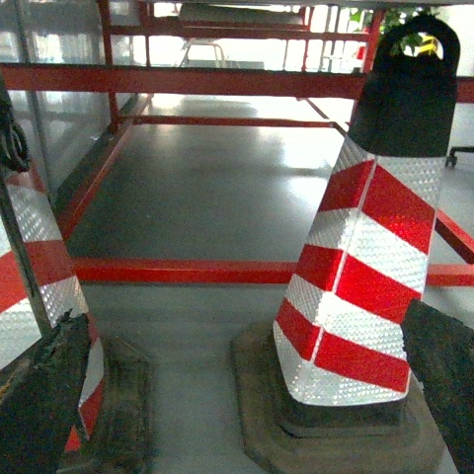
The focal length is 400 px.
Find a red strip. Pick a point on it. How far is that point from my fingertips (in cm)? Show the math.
Where the fingertips would meet: pixel (249, 335), depth ≈ 10.0 cm
Red strip: pixel (344, 357), depth ≈ 61.7 cm
Ahead = object depth - fingertip depth = 61.7 - 10.0 = 51.7 cm
Right of the fingertips ≈ 19.1 cm
Down from the fingertips ≈ 15.2 cm
Distance = √(ahead² + right² + down²) = √(51.7² + 19.1² + 15.2²) = 57.2 cm
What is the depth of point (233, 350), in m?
0.863
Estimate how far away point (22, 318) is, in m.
0.457
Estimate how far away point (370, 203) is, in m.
0.515
